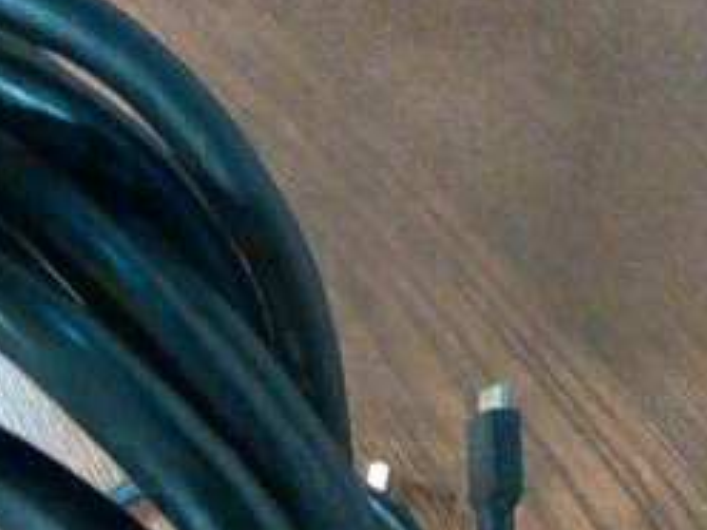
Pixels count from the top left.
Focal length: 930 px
### Work out whether the spot at (266,27) or the spot at (688,360) is the more distant one. Answer in a sentence.
The spot at (266,27) is more distant.

### Can you tell how far the spot at (508,138) is from the camera? I need it in cm. Tell me briefly.
Somewhere near 26.8cm.

### Could you estimate how far the spot at (21,89) is from the camera? I need it in cm. Answer in a sentence.
Its depth is about 7.6cm.

### Estimate the camera's range to the spot at (622,1). I need it in cm. Answer in a sentence.
I'd say 28.4cm.

### what is distance of the spot at (397,152) to the camera
I need it in cm. Answer in a sentence.
The spot at (397,152) sits about 27.2cm away.

### depth of the spot at (651,12)
I need it in cm. Answer in a sentence.
That's 28.0cm.

### Distance, the spot at (622,1) to the spot at (688,360)? I need it in cm. Tell me briefly.
Just about 11.6cm.

